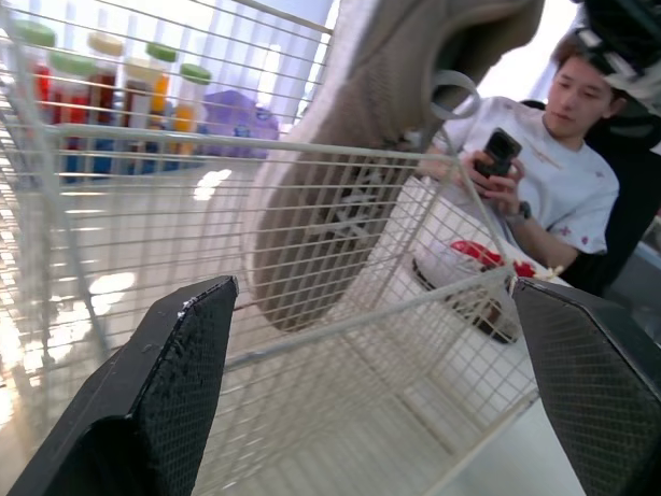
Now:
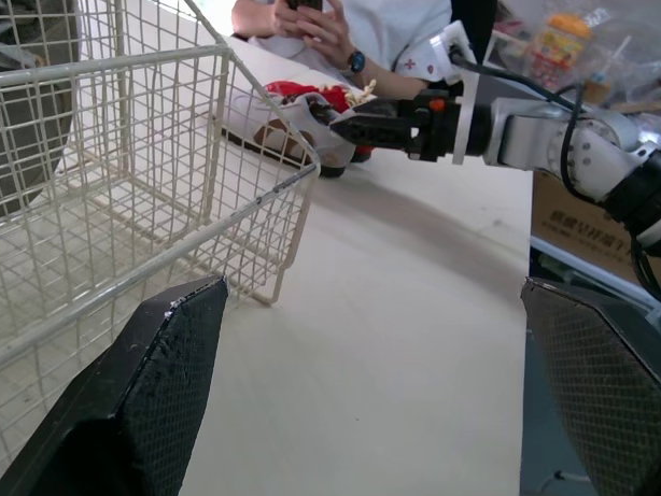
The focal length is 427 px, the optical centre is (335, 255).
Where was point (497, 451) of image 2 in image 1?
out of view
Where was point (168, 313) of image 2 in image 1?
on the gripper
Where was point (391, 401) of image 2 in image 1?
out of view
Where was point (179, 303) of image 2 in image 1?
on the gripper
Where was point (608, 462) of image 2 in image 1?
on the gripper
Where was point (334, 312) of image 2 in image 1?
[506, 488]
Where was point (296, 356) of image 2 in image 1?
out of view
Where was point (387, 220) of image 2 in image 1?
hidden
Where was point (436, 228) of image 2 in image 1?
hidden
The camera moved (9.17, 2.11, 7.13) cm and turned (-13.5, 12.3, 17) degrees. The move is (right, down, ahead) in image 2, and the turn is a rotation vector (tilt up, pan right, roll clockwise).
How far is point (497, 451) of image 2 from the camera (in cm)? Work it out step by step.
Same point in image 1: out of view, so can't triangulate
Depth by eye: about 25.2 cm
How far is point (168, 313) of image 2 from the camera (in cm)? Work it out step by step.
Same point in image 1: it moves with the camera, so can't triangulate
Depth by eye: about 7.2 cm
